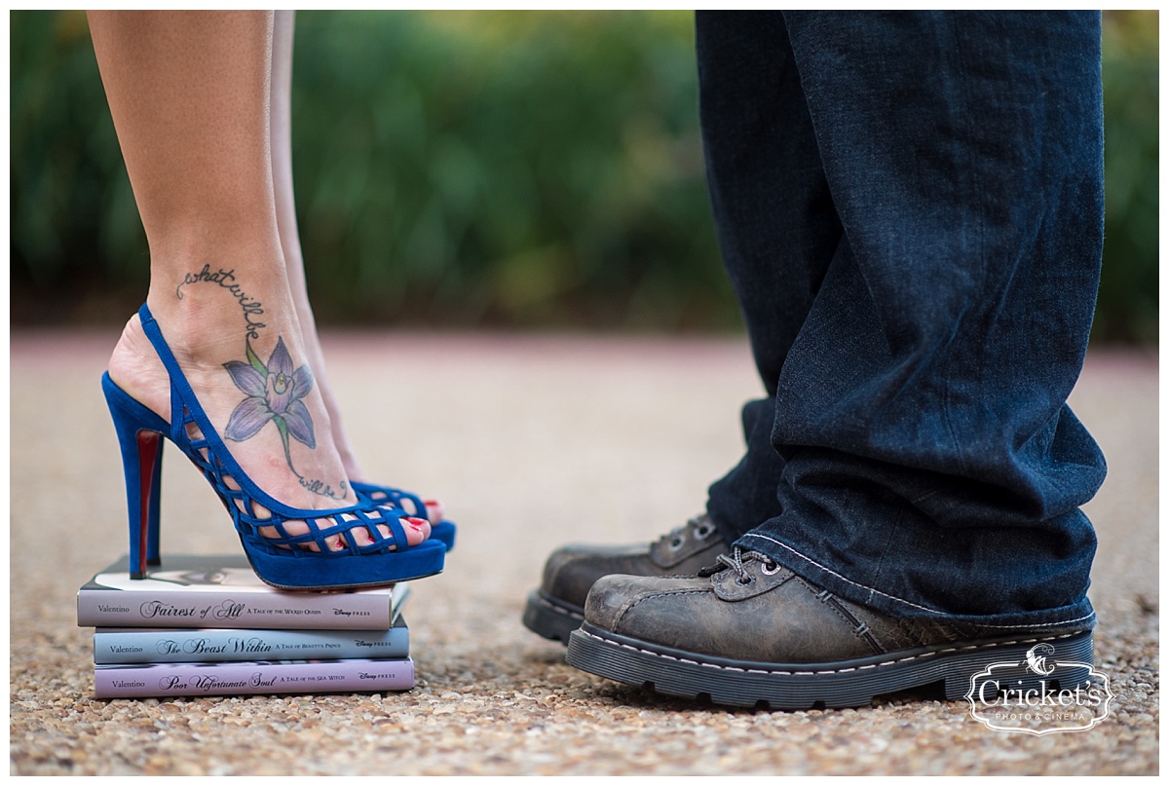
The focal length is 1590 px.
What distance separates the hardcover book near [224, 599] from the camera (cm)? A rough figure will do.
105 cm, roughly.
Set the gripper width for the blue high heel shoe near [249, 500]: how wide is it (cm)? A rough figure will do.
Maybe 10 cm.
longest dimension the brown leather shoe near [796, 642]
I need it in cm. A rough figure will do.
About 32 cm.
